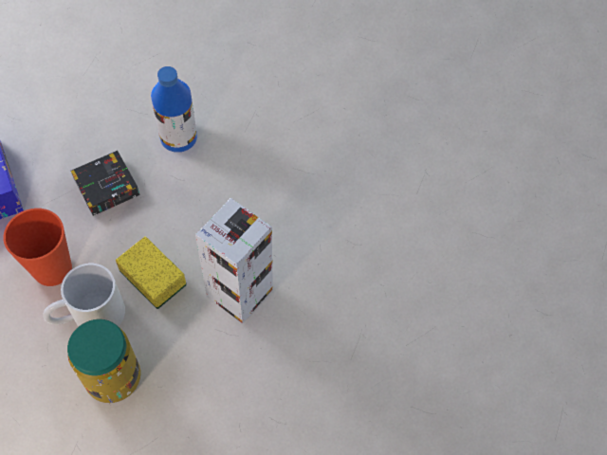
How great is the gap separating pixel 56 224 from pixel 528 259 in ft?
2.392

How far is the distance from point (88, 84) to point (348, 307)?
2.005 ft

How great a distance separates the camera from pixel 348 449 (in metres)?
1.187

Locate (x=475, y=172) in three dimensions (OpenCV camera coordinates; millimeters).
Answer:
(288, -91, 1414)

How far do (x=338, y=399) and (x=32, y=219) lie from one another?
519 millimetres

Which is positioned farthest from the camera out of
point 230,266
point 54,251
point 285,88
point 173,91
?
point 285,88

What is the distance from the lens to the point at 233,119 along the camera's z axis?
1.453m

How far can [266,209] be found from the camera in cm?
137.0

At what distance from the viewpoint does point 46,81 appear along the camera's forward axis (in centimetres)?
148.2

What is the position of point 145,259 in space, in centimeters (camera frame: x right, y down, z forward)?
(-23.9, 4.8, 127.8)

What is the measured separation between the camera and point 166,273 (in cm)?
126.8

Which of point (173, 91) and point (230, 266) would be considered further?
point (173, 91)

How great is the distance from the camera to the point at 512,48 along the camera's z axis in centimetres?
154.5

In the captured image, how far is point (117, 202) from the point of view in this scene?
4.458ft

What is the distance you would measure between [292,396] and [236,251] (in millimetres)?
254

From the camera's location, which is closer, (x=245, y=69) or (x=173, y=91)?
(x=173, y=91)

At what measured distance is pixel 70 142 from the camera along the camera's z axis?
4.665ft
